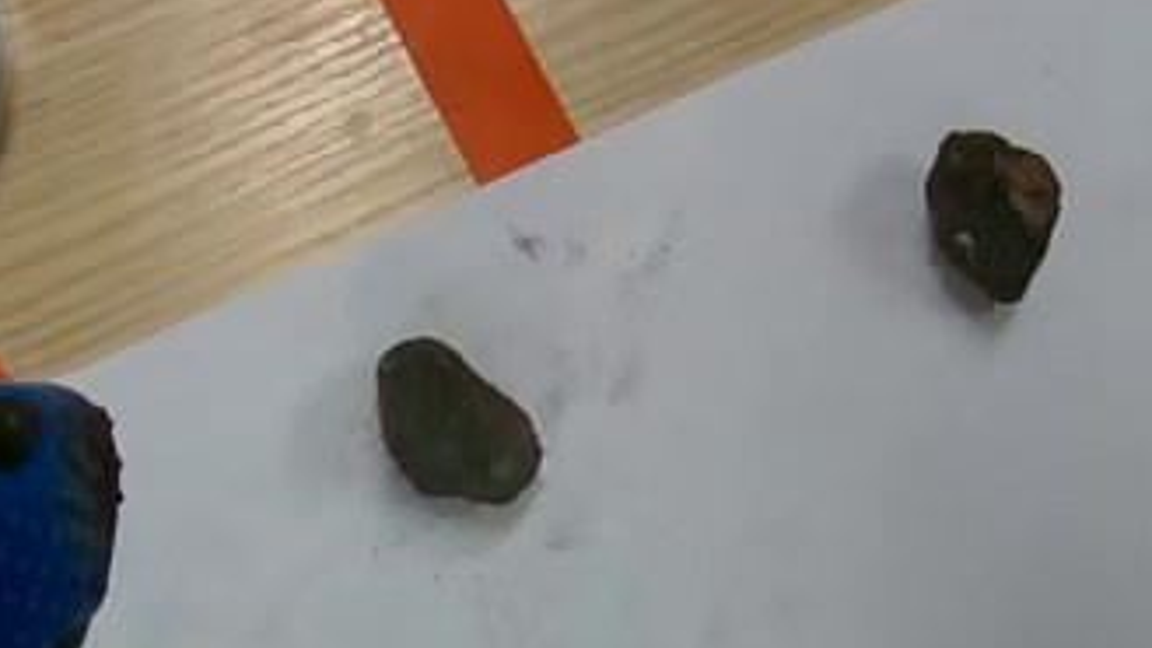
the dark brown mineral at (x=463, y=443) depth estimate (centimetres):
21
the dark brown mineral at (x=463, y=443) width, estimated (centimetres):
2
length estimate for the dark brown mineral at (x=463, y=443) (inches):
1
